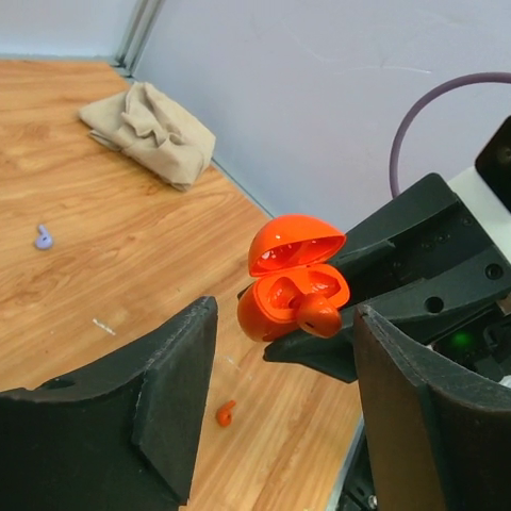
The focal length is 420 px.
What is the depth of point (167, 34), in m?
0.781
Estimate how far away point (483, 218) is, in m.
0.217
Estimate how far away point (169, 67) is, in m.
0.807
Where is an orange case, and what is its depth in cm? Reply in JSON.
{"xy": [300, 292], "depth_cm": 15.7}
